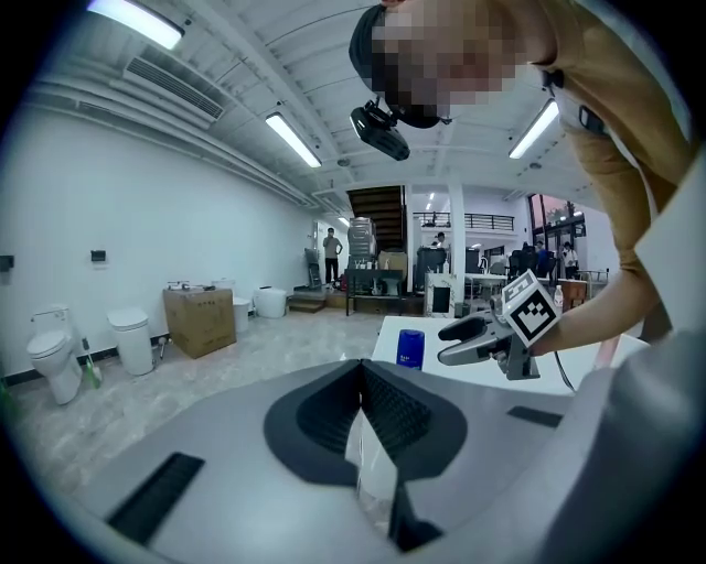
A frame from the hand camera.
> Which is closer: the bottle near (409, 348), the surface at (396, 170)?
the bottle near (409, 348)
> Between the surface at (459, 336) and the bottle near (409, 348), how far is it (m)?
approximately 0.10 m
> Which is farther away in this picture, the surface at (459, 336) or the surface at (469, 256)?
the surface at (469, 256)
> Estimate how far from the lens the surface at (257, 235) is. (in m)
approximately 2.72 m
